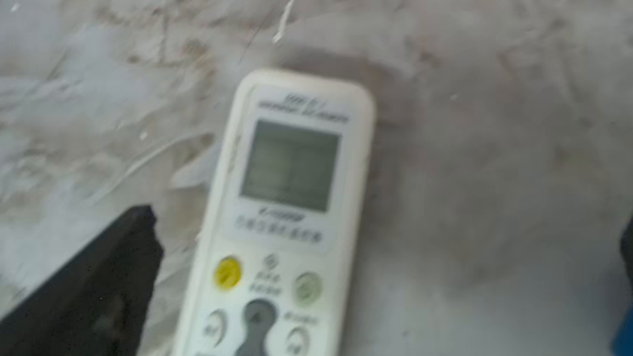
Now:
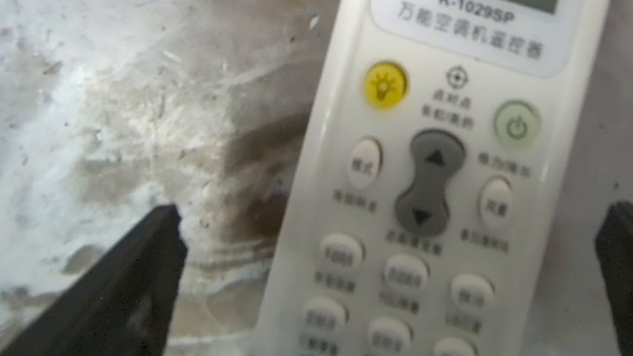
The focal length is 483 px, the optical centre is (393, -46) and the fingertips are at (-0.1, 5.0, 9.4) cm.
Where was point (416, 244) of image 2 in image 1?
out of view
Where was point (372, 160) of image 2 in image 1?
[217, 326]
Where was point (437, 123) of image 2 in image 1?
[258, 295]
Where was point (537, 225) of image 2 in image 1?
out of view
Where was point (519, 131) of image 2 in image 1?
[306, 293]
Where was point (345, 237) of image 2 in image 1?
out of view
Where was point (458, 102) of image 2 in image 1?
[271, 278]
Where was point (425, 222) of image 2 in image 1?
out of view
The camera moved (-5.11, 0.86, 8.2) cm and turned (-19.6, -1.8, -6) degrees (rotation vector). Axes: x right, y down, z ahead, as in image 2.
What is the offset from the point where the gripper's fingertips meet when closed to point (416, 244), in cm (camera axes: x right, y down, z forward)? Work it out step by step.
In image 1: out of view, so can't triangulate
Depth ≈ 9.3 cm
Right of the camera ≈ 0.4 cm
Down from the camera ≈ 5.2 cm
From the fingertips = (right, down, depth) - fingertips = (0.4, 5.2, 9.3) - (-0.1, 5.0, 9.4) = (0.5, 0.2, -0.1) cm
Between the fingers? yes
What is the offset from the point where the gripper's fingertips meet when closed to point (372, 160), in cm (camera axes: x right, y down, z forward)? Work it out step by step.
In image 1: (217, 326)
Lens distortion: small
With the camera's turn undone = (217, 326) rotated by (19.6, 1.8, 6) degrees = (237, 94)
Disparity in x = 237 - 372 = -135 px
Pixels from centre = 237 - 393 = -156 px
Depth = (focal length · move right - pixels from centre · move ahead) / disparity = (483 · (-5.11) - (-156) · 8.2) / (-135) = (-2468.13 - (-1279.2)) / (-135) = -1188.93 / (-135) = 8.8 cm
Right of the camera ≈ -0.4 cm
Down from the camera ≈ 3.5 cm
From the fingertips = (right, down, depth) - fingertips = (-0.4, 3.5, 8.8) - (-0.1, 5.0, 9.4) = (-0.3, -1.5, -0.6) cm
Between the fingers? maybe
